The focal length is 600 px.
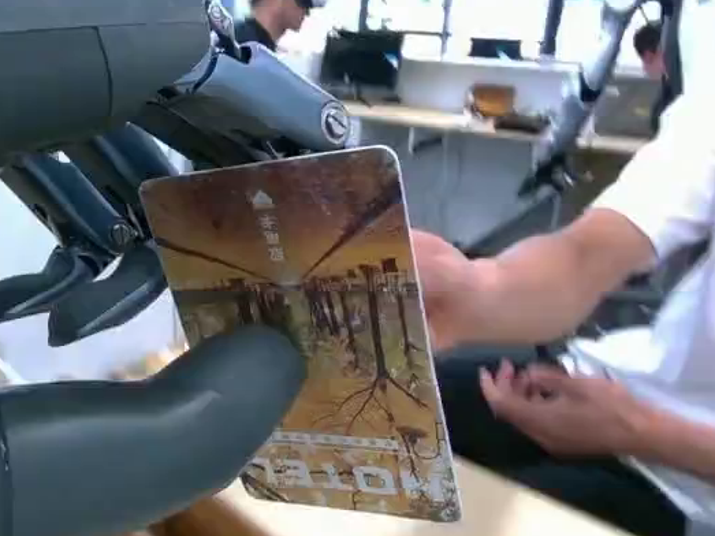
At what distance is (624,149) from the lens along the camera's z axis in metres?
2.27

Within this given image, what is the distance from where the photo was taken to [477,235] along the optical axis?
9.621 feet

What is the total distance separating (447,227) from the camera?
9.793 feet

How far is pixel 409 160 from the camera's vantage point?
291.9 cm
